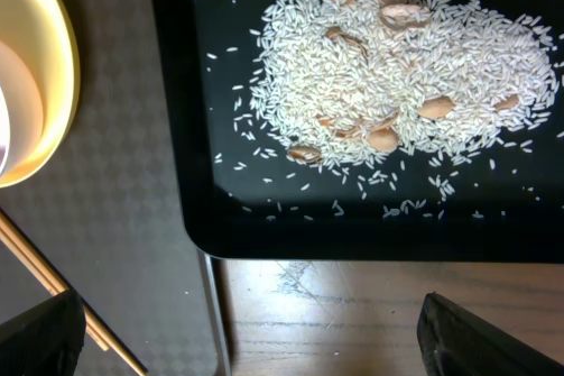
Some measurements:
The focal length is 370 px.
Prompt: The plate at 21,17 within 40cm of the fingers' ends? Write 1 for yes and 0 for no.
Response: 1

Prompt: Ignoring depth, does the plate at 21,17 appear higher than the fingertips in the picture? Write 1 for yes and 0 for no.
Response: 1

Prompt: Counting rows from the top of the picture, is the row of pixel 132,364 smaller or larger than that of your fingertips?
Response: larger

